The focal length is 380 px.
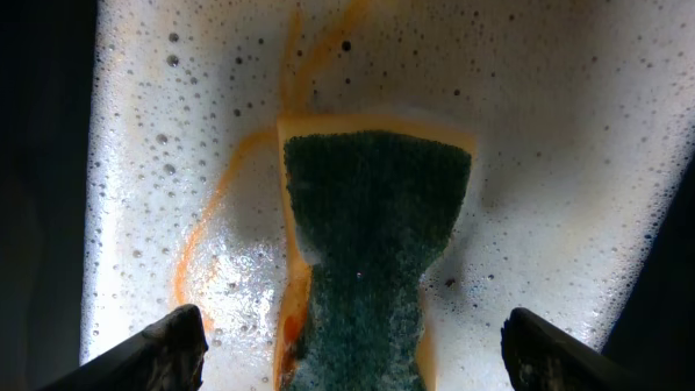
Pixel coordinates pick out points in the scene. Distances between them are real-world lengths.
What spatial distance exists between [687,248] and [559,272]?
41mm

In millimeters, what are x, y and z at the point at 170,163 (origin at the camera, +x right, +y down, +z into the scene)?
(-55, -10, 117)

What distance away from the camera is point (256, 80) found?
0.109 meters

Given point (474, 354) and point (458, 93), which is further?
point (474, 354)

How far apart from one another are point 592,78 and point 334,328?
0.338 ft

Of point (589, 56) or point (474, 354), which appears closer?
point (589, 56)

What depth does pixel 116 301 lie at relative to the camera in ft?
0.435

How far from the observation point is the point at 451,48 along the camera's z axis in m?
0.105

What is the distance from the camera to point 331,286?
10.1 cm

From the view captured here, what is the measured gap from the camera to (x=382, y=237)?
9.7 centimetres

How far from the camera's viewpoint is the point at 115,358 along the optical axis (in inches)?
2.60

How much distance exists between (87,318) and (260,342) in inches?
2.46

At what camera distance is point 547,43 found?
0.105 m

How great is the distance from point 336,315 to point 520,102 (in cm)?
8.1

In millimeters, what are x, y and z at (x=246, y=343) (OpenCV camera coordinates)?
(-36, 53, 135)

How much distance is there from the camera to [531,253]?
0.124m

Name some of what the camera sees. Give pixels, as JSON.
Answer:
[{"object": "sponge", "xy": [374, 218]}]
